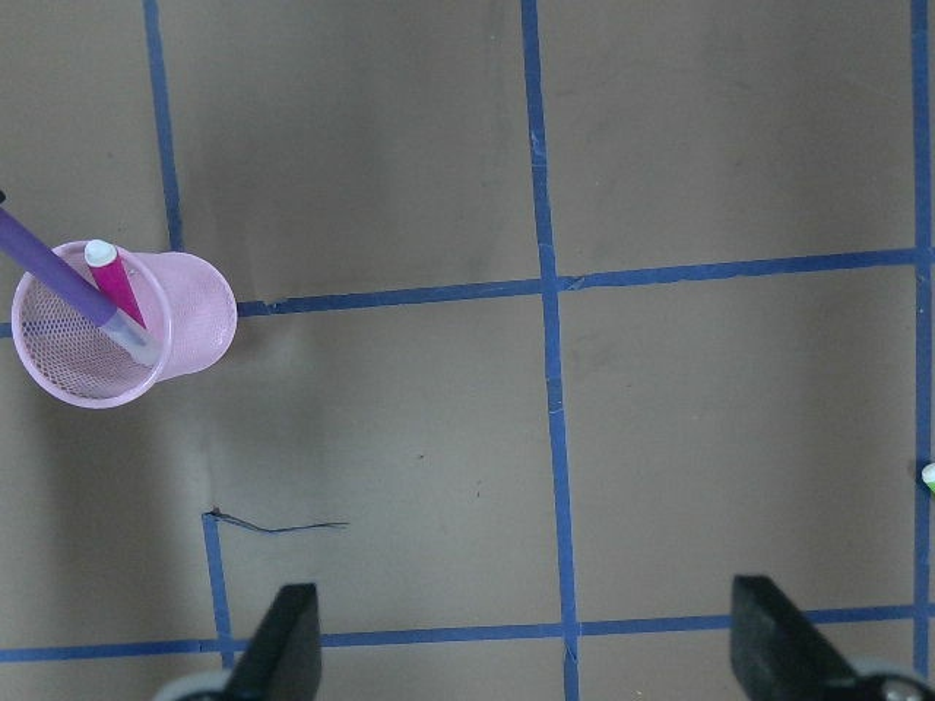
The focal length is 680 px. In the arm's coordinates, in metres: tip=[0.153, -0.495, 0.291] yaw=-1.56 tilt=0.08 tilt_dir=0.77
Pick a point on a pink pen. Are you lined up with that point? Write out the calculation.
Pink pen: at (102, 256)
Spot straight below the gripper: (514, 412)
Error right in the picture ≈ -0.209 m
Error up in the picture ≈ 0.101 m
Picture right, in the arm's axes = (cos(yaw), sin(yaw)) = (cos(-1.56), sin(-1.56)) = (0.011, -1.000)
Picture up, in the arm's axes = (-sin(yaw), cos(yaw)) = (1.000, 0.011)
Move = error right · picture right + error up · picture up = -0.209 · (0.011, -1.000) + 0.101 · (1.000, 0.011) = (0.099, 0.210) m
Target = tip + move = (0.153, -0.495) + (0.099, 0.210) = (0.252, -0.285) m
Length of the move = √(0.099² + 0.210²) = 0.232 m
Lined up (within 0.02 m)? 0.232 ≥ 0.02, so no
